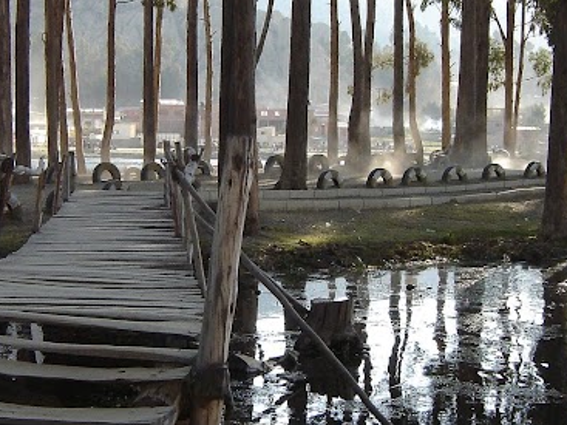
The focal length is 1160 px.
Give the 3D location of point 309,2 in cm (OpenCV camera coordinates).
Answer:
(49, -393, 2179)

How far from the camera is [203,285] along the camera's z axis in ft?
27.3

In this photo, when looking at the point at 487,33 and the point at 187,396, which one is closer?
the point at 187,396

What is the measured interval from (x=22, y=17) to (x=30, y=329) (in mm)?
17460

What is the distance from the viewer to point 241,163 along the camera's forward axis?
19.5 ft

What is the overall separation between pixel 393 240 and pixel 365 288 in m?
3.68

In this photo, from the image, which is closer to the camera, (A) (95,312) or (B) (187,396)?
(B) (187,396)

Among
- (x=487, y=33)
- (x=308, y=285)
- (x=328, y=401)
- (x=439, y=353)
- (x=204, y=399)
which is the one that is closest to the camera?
(x=204, y=399)

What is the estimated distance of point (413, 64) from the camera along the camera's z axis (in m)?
47.8

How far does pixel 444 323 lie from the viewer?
42.4ft

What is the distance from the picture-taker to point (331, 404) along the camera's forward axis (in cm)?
923

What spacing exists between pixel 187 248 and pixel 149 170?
55.7ft

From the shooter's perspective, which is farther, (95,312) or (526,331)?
(526,331)

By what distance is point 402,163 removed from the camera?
38.6 meters

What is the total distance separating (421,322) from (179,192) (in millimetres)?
3196

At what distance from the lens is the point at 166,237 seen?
12198mm

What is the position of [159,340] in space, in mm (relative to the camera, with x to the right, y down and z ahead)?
(-1011, 1050, 9426)

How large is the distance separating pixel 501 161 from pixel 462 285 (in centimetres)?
2915

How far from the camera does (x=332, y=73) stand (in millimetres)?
41973

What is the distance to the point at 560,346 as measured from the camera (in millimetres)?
11833

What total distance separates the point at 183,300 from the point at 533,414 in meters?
2.92

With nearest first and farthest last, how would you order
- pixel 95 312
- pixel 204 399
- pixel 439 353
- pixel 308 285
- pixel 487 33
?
pixel 204 399, pixel 95 312, pixel 439 353, pixel 308 285, pixel 487 33

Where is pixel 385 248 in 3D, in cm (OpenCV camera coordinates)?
(158, 56, 1815)
